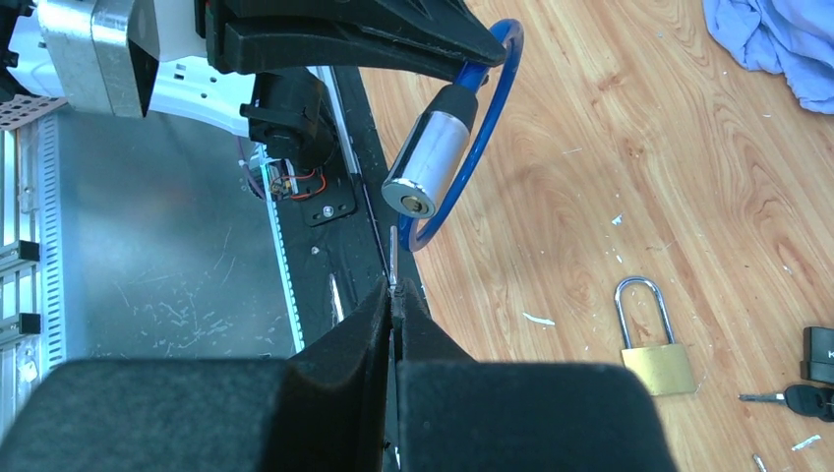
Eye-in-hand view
- If a cloth were dragged sideways across the view toward the right, which would be the final one it met, the chrome cylinder seen at 415,186 or the thin silver key seen at 774,397?
- the thin silver key
- From the camera's view, is it untrue that the brass padlock is not to the left of the chrome cylinder seen at 415,186?
- no
- Suppose the thin silver key seen at 774,397 and the chrome cylinder seen at 415,186 traded spots. Would the thin silver key seen at 774,397 then be farther from the camera than the chrome cylinder seen at 415,186?
- no
- Suppose the thin silver key seen at 774,397 gets flicked horizontally so it crosses the whole picture before leaving. Does it go left or right?
- left
- If someone blew on the brass padlock from the side facing away from the middle of the photo, which way would it drift in the image, left or right?
- left
- Which wording, closer to or farther from, turns 'the chrome cylinder seen at 415,186 is ___ the lens than the brass padlock' into an incorrect statement?
- farther from
